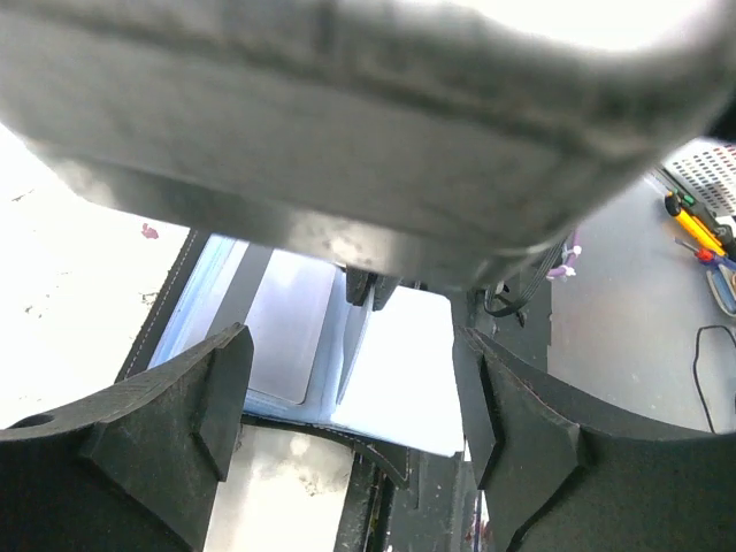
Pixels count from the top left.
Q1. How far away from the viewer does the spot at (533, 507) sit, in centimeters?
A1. 8.4 cm.

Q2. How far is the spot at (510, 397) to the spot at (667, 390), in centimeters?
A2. 44.9 cm.

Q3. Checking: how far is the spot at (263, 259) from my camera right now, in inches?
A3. 9.7 in.

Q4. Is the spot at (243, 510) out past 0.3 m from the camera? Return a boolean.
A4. False

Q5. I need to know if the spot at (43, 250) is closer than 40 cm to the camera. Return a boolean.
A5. True

